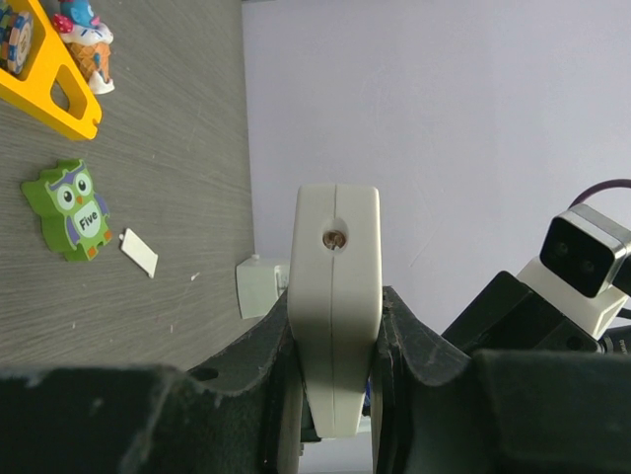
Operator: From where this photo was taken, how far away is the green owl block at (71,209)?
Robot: 32.7 centimeters
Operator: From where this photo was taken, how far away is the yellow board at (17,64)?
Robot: 28.8 centimeters
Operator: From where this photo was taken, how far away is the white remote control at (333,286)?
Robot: 9.0 centimeters
